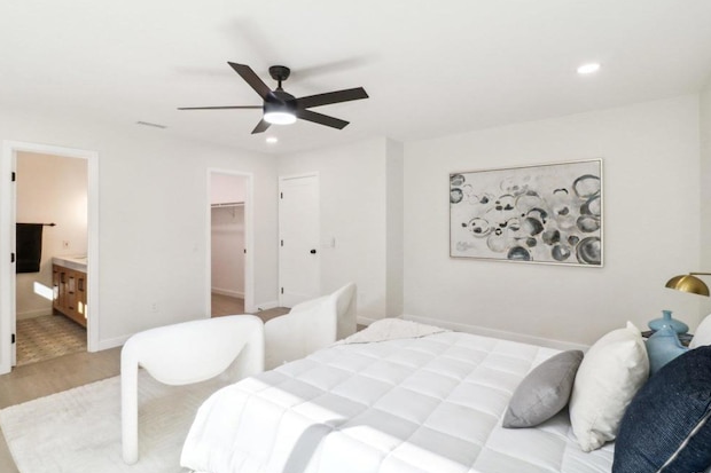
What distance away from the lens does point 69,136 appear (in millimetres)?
3710

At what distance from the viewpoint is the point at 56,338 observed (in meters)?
4.21

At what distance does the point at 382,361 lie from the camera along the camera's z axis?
6.96 feet

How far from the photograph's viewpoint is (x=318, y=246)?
17.4 feet

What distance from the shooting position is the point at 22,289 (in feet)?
16.2

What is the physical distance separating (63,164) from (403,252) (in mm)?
5198

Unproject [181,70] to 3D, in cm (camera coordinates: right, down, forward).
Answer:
(-129, -123, 262)

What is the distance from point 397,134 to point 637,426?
3.88m

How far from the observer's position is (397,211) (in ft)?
15.8

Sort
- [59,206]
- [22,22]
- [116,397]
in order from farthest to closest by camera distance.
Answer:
[59,206], [116,397], [22,22]

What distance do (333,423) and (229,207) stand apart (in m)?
5.97

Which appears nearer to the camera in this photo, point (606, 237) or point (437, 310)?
point (606, 237)

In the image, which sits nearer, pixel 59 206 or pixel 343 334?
pixel 343 334

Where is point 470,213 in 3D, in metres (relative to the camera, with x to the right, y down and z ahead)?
(1.42, -0.28, 4.33)

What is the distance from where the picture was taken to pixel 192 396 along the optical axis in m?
2.77

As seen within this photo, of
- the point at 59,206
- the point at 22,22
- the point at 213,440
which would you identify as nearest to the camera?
the point at 213,440

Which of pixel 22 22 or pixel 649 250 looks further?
pixel 649 250

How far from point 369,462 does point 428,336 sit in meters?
1.41

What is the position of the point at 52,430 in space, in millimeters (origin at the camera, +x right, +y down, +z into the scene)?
(-1988, 1271, 2325)

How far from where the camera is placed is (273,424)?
1.52m

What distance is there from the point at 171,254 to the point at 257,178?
5.70 ft

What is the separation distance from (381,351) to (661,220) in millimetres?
2982

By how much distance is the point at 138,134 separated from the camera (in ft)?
13.8
